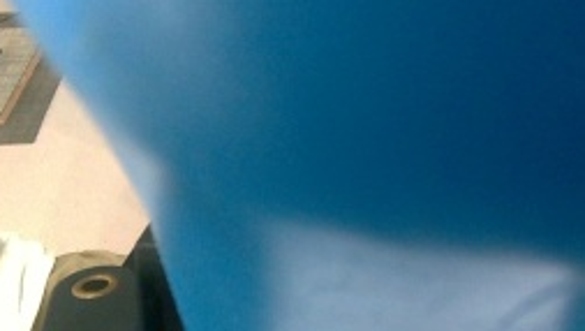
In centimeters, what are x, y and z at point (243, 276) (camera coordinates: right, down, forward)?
(-0.5, 1.3, 5.7)

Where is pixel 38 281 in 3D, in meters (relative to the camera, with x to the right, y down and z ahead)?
(-0.196, 0.089, 0.391)

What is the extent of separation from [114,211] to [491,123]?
1.194 meters

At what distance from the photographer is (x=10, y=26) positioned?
5.352 ft

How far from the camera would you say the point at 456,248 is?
49 mm

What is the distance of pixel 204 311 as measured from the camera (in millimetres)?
67

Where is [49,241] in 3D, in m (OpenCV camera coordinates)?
(-0.529, 0.166, 1.108)

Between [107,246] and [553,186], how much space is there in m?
1.145

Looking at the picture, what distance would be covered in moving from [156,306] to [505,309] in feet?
0.165

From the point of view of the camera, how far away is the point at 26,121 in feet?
4.455

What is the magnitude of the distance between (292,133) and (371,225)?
0.012 meters

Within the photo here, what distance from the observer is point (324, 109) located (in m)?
0.043

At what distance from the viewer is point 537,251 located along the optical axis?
0.049 meters

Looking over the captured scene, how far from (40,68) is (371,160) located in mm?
1675

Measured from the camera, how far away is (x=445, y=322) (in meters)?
0.055

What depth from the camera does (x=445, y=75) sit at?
0.134 ft

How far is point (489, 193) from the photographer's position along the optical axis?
4.6cm

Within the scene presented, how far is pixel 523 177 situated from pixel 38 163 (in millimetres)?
1381
